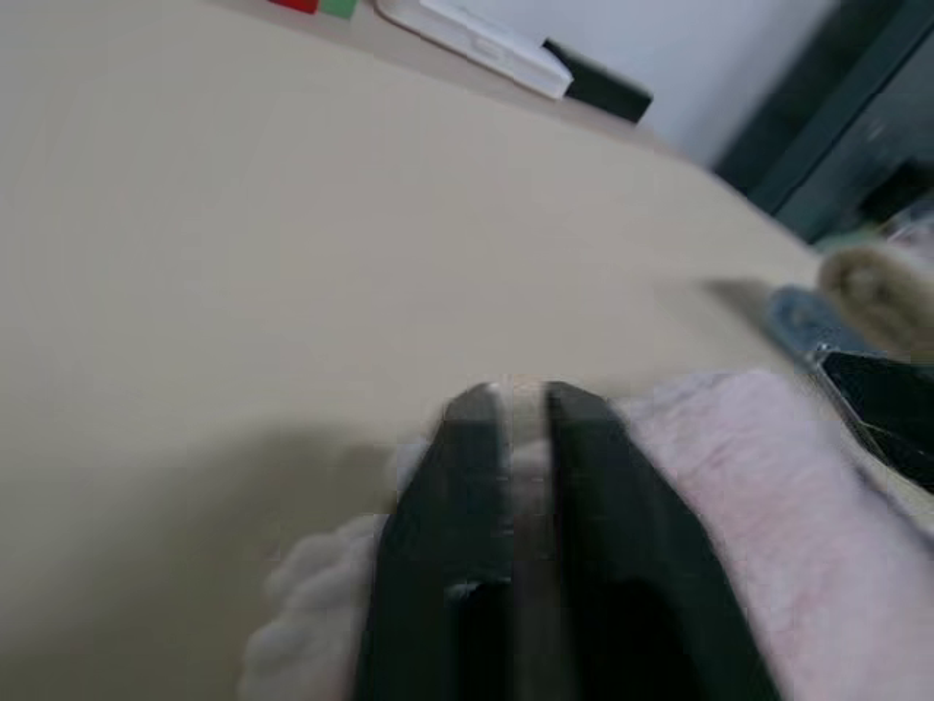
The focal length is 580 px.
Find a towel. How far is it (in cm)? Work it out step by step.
Location: (880, 285)
Endpoints: (876, 246), (876, 345)
Apparent size = 345 - 246 = 99 px
True size ≈ 5.4 cm
Distance from the camera = focal length * true size / apparent size = 580 * 5.4 / 99 = 31.6 cm
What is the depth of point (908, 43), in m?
0.95
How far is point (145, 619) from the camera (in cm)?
8.3
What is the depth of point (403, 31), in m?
0.50
